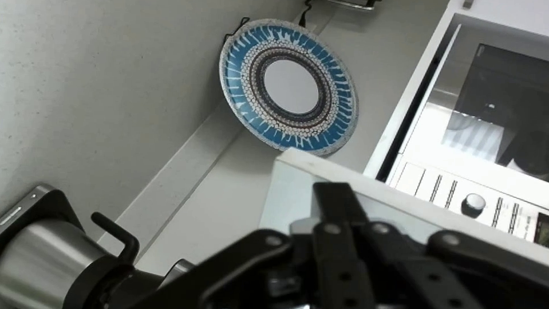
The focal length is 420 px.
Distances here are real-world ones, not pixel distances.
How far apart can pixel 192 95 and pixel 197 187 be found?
0.772ft

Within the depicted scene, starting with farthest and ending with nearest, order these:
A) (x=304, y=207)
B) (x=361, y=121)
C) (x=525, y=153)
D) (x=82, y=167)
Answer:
(x=361, y=121) → (x=82, y=167) → (x=525, y=153) → (x=304, y=207)

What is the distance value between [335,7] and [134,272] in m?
1.291

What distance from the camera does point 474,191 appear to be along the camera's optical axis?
60.4 cm

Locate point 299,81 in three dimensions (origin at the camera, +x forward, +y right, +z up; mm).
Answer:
(1199, 68, 205)

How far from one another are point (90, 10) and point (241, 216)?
0.545 metres

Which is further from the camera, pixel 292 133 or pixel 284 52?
pixel 284 52

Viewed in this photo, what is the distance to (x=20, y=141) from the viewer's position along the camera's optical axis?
64.1 cm

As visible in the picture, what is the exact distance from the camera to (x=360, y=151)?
116.5cm

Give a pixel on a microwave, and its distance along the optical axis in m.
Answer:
[507,114], 0.709 m

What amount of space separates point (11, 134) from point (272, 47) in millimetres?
754

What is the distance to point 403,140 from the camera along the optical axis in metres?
0.663

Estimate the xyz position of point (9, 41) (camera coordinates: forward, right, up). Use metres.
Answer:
(0.568, -0.367, 0.156)

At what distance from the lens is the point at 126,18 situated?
29.84 inches

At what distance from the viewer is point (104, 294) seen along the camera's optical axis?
609mm

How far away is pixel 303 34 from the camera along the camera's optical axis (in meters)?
1.288

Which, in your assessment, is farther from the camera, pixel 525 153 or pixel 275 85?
pixel 275 85

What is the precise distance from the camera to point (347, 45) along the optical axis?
1478 millimetres
